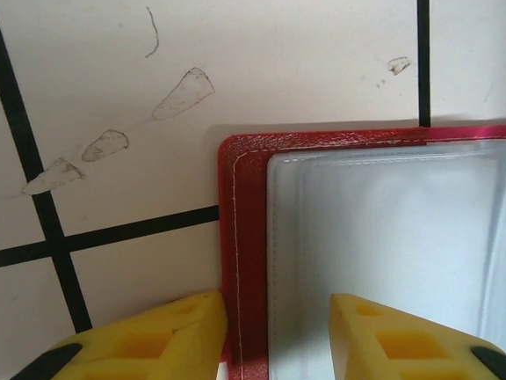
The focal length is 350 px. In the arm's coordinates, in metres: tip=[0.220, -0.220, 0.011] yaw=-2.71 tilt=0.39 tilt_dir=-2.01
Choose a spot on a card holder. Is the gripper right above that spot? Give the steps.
Card holder: pixel (434, 232)
Where the gripper would land: (273, 307)
Error right in the picture ~ 0.050 m
Error up in the picture ~ 0.016 m
Picture right, in the arm's axes = (cos(yaw), sin(yaw)) = (cos(-2.71), sin(-2.71)) = (-0.908, -0.418)
Picture up, in the arm's axes = (-sin(yaw), cos(yaw)) = (0.418, -0.908)
Move = error right * picture right + error up * picture up = 0.050 * (-0.908, -0.418) + 0.016 * (0.418, -0.908) = (-0.039, -0.035) m
New position = tip + move = (0.220, -0.220) + (-0.039, -0.035) = (0.181, -0.255) m
Length of the move = sqrt((-0.039)**2 + (-0.035)**2) = 0.052 m
Lined up (within 0.02 m)? 0.052 >= 0.02, so no
